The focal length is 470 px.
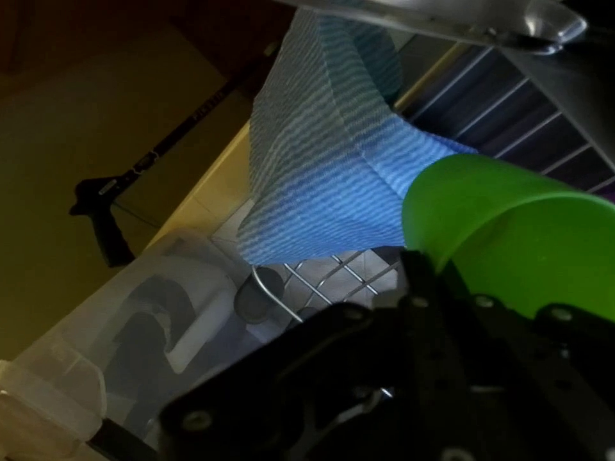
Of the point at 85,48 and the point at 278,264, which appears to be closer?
the point at 278,264

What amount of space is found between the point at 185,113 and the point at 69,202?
44.8 centimetres

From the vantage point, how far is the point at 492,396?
0.092 metres

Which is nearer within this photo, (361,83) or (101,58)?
(361,83)

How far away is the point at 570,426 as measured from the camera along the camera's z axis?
72 millimetres

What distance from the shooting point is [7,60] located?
3.440 feet

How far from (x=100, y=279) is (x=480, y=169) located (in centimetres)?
108.3

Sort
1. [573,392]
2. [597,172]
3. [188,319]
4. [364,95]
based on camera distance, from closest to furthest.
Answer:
[573,392], [364,95], [597,172], [188,319]

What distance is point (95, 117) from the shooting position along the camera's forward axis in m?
1.255

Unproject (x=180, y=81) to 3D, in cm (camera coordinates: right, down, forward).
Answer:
(-38.1, -45.2, 145.3)

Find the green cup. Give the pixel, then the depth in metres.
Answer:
(537, 237), 0.189 metres

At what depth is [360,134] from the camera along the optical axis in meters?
0.278

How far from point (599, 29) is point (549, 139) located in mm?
134

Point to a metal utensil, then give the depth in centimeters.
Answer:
(467, 20), 16.1 centimeters

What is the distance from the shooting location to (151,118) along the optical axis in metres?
1.349

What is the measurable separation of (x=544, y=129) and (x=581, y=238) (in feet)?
0.532

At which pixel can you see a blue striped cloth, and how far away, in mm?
(332, 167), 300 mm

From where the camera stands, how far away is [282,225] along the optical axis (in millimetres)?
363

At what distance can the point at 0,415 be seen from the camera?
0.537 m

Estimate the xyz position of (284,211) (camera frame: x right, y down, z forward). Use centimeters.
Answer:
(-1.7, -1.4, 35.0)
